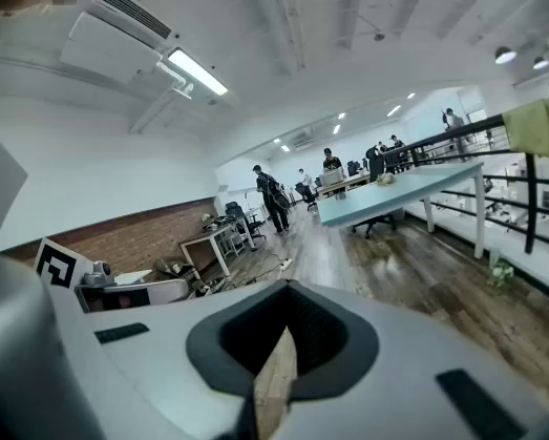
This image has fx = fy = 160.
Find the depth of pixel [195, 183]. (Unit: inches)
Its depth is about 127.2 inches.

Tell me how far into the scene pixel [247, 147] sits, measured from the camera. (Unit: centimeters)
Roughly 334.2 centimeters.

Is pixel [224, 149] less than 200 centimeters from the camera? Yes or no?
No

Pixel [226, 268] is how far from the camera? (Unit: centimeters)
Pixel [226, 268] sits about 246.2 centimeters away.

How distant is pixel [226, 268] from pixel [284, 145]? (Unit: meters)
Looks like 4.648 meters.

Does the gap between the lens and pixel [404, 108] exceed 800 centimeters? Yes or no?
No

